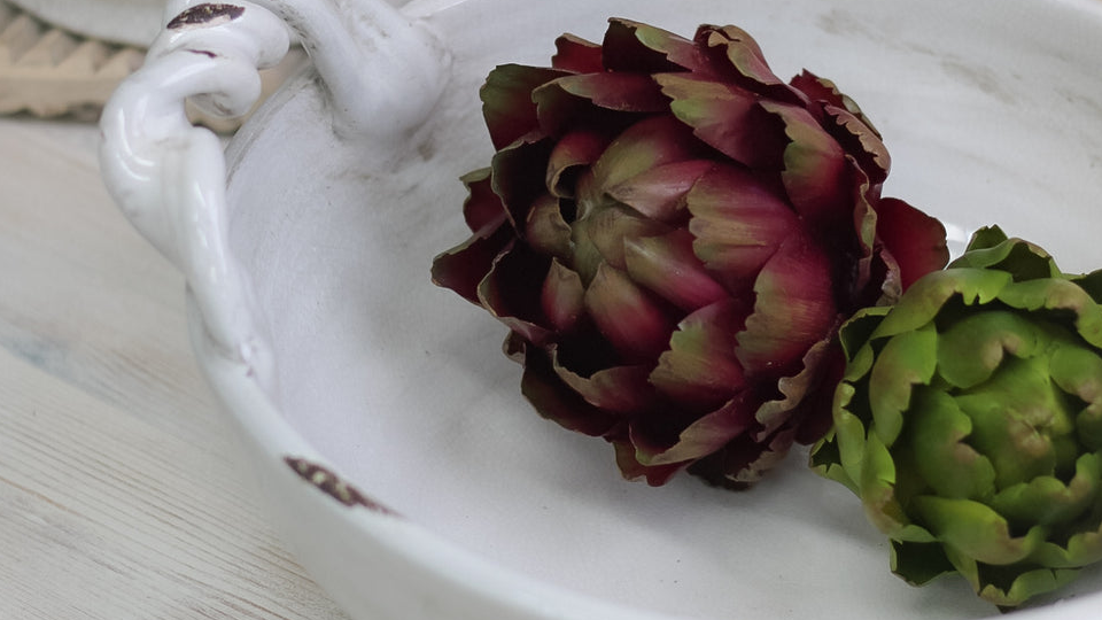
width of the purple artichoke near (680, 243)?
10.1 cm
Please report the distance between the lens and the twisted ceramic handle near (229, 84).
53.8 cm
